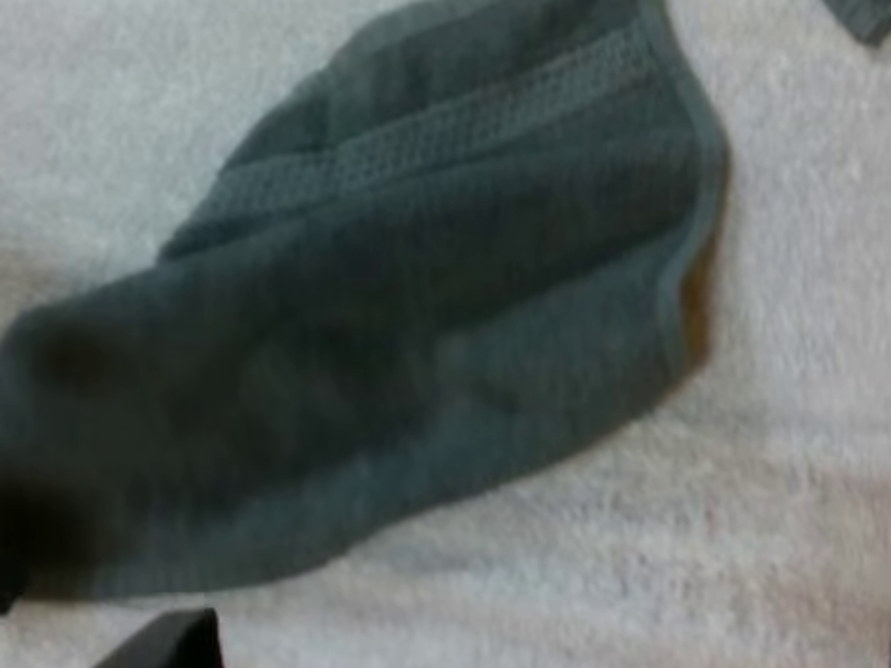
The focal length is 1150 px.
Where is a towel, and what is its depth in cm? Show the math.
Position in the image: (403, 332)
Endpoints: (264, 117), (434, 506)
Size in pixels = √((434 − 264)² + (506 − 117)²) = 425 px
Actual size ≈ 17.0 cm
Distance = focal length × actual size / size in pixels = 1150 × 17.0 / 425 = 46.0 cm
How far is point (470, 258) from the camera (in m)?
0.421
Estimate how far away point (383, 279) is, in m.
0.429
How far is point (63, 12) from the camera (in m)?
0.496
